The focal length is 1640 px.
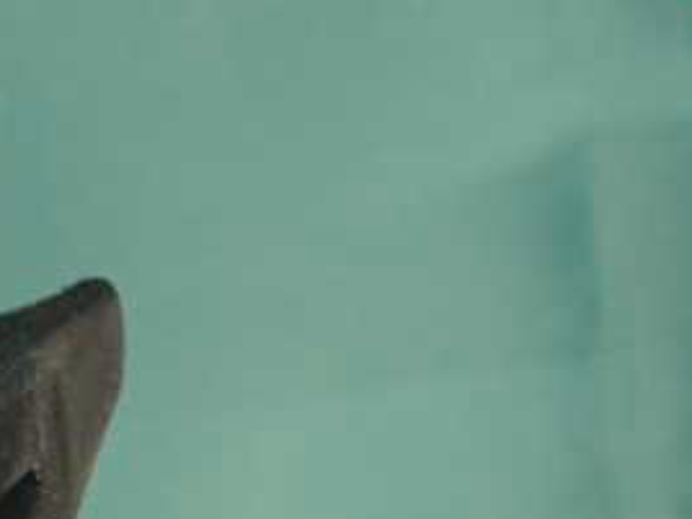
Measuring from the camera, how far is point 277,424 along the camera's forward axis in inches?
16.96

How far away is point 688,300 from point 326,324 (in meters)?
0.093

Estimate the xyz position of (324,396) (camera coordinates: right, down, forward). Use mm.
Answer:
(-6, 36, 428)

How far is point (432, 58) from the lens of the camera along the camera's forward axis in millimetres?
399

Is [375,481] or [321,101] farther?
[375,481]

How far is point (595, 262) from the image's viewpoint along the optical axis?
41.7cm

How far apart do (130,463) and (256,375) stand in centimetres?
4.2

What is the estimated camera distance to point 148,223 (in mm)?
412

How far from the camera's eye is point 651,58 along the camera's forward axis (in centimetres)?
39.9

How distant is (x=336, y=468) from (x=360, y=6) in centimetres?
12.3

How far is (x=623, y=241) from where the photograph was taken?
1.362 ft

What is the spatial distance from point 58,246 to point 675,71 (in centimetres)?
15.9

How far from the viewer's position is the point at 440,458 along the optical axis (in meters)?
0.435

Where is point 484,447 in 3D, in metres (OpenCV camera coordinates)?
(0.037, 0.050, 0.434)

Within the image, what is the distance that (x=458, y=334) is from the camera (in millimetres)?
423

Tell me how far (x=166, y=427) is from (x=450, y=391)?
75 millimetres

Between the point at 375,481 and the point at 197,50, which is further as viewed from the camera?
the point at 375,481

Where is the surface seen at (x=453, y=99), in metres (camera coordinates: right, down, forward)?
(0.026, -0.039, 0.402)

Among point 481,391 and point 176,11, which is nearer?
point 176,11

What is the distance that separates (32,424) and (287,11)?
0.256m

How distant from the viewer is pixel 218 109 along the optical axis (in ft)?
1.319
